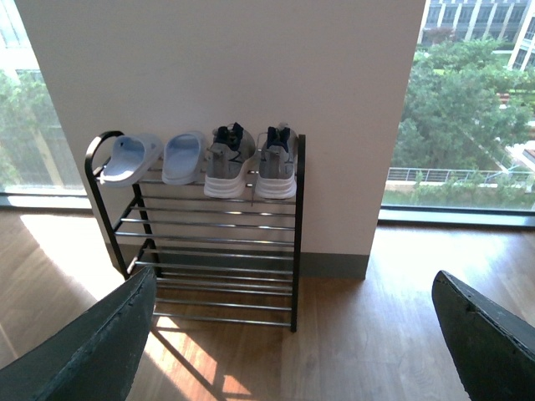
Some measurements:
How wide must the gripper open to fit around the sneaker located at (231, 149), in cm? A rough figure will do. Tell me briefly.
To grasp the sneaker located at (231, 149), the gripper must open about 9 centimeters.
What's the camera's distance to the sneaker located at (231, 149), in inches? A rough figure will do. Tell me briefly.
Looking through the camera, the sneaker located at (231, 149) is about 28 inches away.
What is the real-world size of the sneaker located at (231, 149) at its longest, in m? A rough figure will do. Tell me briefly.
The longest measurement of the sneaker located at (231, 149) is around 0.17 meters.
